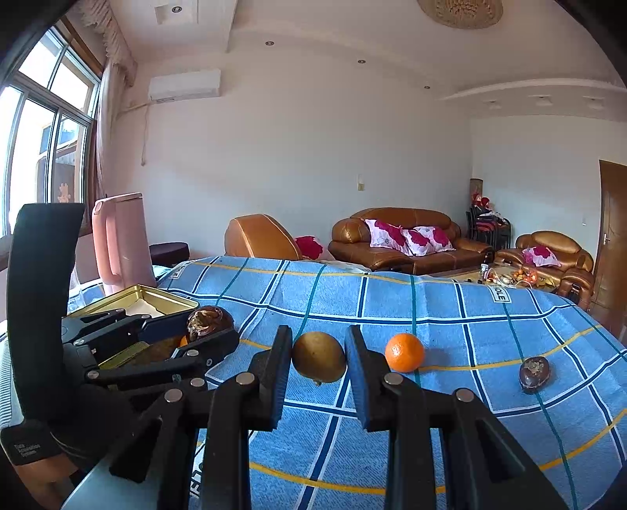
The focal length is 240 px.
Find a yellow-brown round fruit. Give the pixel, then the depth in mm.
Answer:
(319, 356), 111 mm

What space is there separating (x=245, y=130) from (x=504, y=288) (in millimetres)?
2626

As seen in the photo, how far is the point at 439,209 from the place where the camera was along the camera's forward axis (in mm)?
3365

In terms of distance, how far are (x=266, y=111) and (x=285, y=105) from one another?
9.14 inches

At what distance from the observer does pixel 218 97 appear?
1.928 metres

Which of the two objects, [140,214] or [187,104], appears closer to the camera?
[140,214]

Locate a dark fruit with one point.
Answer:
(535, 375)

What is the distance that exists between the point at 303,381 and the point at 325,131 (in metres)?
2.843

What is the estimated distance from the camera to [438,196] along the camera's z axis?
3.321 metres

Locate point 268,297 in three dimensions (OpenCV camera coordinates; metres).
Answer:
(-0.078, 0.044, 0.386)

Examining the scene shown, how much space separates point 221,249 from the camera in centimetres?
243.9

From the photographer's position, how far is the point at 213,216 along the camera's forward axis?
2.317m

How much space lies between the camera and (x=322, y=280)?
0.388 m

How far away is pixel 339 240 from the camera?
104.10 inches

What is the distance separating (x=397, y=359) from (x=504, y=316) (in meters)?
0.196

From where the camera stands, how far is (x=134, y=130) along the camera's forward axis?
1670 mm

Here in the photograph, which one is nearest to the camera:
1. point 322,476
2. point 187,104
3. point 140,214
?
point 322,476

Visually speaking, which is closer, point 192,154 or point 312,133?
point 192,154

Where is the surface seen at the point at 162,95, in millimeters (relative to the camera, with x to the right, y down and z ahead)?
(-1573, -1791, 1590)
